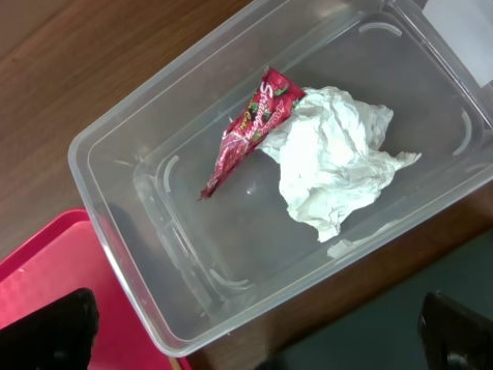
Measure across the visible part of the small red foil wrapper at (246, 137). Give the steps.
Physical size: about 13.4 cm
Opposite edges: (205, 197), (288, 78)
Apparent size = sqrt((288 - 205)^2 + (197 - 78)^2) = 145 px
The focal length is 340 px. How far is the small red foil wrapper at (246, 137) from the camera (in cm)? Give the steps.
Depth = focal length * physical size / apparent size = 340 * 13.4 / 145 = 31.4 cm
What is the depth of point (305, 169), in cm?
28.2
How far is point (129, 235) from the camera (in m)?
0.275
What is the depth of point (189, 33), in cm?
36.9
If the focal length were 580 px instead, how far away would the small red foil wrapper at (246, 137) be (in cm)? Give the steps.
Depth = focal length * physical size / apparent size = 580 * 13.4 / 145 = 53.6 cm
